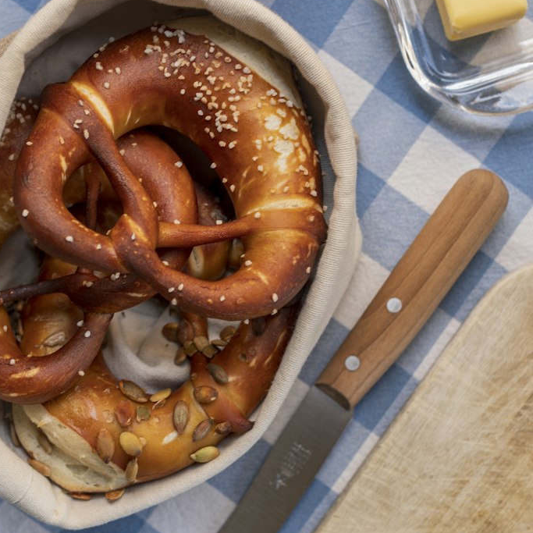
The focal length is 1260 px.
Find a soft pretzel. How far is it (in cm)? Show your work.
Location: (219, 127)
Edges: (44, 92), (322, 237)
Apparent size = √((322 − 44)² + (237 − 92)²) = 314 px
Real size ≈ 11.4 cm
Distance = focal length × real size / apparent size = 1260 × 11.4 / 314 = 45.7 cm
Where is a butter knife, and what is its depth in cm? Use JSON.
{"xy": [338, 396], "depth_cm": 50.2}
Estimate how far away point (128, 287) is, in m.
0.443
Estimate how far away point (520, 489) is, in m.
0.502
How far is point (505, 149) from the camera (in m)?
0.506
